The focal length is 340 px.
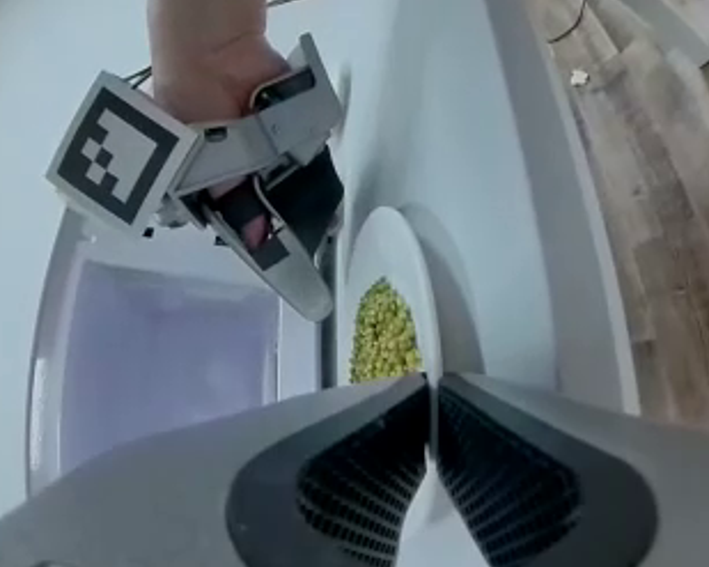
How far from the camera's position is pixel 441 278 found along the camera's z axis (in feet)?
0.438

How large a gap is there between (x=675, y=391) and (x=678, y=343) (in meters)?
0.120

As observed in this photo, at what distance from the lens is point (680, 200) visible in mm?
571

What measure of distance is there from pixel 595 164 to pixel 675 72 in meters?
0.347

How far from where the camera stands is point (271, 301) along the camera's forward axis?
0.367m

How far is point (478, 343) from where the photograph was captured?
0.402 ft

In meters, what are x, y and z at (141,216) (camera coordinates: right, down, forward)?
(-0.110, -0.029, 0.169)

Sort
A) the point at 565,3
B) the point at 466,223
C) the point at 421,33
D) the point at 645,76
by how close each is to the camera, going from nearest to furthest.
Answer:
the point at 466,223 < the point at 421,33 < the point at 645,76 < the point at 565,3

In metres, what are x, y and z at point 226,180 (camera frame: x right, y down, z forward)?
(-0.075, -0.056, 0.193)

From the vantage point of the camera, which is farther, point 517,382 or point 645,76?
point 645,76

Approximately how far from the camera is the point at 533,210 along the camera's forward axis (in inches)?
3.34

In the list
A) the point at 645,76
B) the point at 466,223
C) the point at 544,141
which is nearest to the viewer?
the point at 544,141

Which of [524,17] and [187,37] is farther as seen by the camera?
[187,37]

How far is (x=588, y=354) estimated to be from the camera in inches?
3.20

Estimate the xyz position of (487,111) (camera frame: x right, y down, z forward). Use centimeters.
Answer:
(4.4, -5.9, 10.2)

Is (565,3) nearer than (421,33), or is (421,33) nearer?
(421,33)

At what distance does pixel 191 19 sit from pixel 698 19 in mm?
1054

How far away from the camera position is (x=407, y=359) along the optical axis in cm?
14.0

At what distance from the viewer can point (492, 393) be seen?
9.4 centimetres

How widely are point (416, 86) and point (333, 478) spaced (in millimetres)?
175

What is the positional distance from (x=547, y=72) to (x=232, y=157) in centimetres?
15.6

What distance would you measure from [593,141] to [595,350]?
1.039 m

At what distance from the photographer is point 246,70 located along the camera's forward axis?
0.182 m
